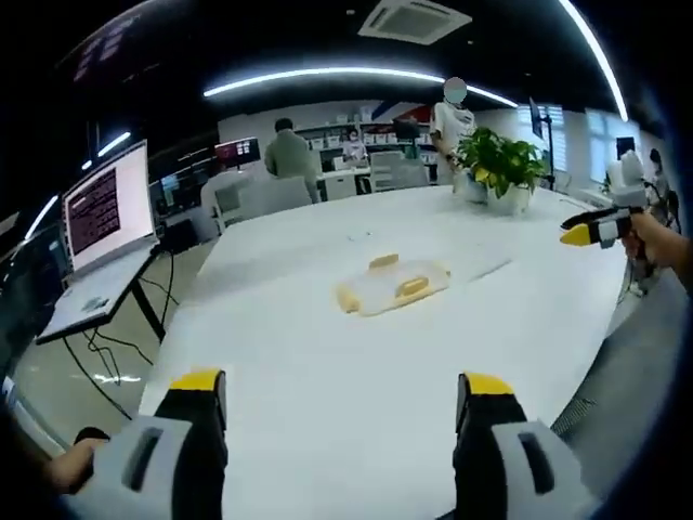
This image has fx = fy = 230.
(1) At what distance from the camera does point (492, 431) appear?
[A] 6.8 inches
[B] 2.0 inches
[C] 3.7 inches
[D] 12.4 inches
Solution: [B] 2.0 inches
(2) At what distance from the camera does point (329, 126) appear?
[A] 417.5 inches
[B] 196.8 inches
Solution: [B] 196.8 inches
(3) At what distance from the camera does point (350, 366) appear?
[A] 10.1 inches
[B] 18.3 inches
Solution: [A] 10.1 inches
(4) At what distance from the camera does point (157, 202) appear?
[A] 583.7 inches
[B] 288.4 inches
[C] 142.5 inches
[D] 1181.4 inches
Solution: [C] 142.5 inches
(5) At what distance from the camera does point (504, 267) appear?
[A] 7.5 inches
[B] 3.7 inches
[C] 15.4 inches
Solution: [C] 15.4 inches
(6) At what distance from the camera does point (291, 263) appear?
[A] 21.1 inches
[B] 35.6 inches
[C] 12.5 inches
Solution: [A] 21.1 inches
